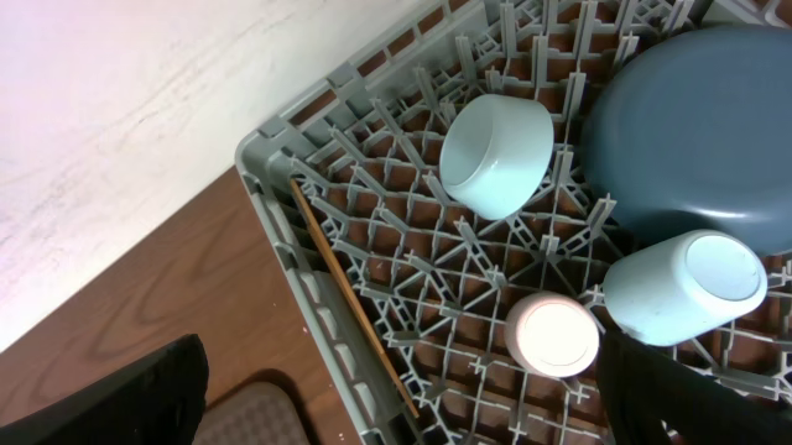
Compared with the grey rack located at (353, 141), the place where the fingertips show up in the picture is lower.
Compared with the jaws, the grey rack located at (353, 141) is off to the left.
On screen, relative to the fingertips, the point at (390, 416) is lower.
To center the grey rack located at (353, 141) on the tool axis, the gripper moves 51 mm to the left and 45 mm down.
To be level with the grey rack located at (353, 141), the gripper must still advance 418 mm.
